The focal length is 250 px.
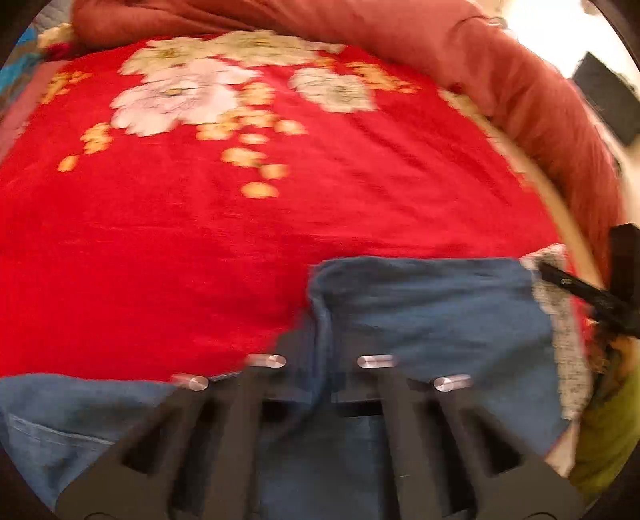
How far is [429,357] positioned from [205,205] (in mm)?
155

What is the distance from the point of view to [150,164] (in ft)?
0.449

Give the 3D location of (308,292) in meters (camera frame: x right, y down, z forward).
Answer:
(-0.006, 0.019, 0.125)

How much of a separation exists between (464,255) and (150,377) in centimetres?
22.9

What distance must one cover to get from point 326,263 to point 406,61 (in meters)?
0.490

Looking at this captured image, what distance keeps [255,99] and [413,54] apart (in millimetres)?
387

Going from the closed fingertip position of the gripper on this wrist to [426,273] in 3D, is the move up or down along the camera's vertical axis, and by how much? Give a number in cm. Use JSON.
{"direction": "up", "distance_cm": 2.3}

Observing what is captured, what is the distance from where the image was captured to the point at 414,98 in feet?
1.032

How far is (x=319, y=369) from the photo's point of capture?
0.098 meters

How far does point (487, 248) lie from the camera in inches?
7.74

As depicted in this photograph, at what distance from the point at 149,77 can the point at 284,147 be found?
22.3 centimetres

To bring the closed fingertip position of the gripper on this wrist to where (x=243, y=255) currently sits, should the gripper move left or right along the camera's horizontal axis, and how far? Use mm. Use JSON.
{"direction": "left", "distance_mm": 40}

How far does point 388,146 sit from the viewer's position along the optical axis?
8.85 inches

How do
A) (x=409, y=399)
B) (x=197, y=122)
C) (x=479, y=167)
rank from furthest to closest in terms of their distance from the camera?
(x=479, y=167) > (x=197, y=122) > (x=409, y=399)

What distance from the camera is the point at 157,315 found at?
0.100m

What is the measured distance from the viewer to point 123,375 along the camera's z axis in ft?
0.265

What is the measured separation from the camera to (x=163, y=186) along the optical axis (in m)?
0.133

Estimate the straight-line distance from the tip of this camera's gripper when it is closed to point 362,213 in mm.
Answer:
79

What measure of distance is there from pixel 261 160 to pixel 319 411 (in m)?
0.158

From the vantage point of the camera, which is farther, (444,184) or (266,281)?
(444,184)

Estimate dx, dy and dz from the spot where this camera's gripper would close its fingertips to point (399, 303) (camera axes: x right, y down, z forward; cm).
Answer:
(4.5, -0.8, 0.2)

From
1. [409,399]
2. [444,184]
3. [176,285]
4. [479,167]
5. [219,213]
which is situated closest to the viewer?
[409,399]

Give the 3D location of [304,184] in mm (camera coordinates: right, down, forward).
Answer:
(-10, -49, 163)

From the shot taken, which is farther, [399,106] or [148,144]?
[399,106]

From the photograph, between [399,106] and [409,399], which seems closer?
[409,399]

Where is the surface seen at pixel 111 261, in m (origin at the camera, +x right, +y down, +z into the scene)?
(-0.118, 0.003, 0.103)

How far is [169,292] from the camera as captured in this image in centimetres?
10.8
